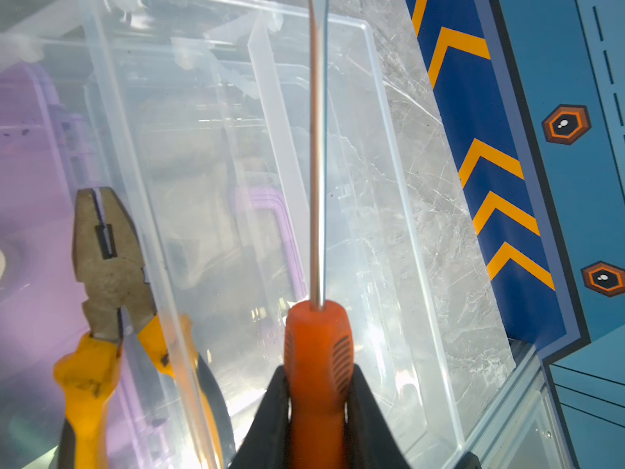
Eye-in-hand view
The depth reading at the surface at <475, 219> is 458 millimetres.
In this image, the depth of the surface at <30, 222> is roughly 168 millimetres.
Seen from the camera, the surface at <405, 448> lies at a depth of 177 millimetres.
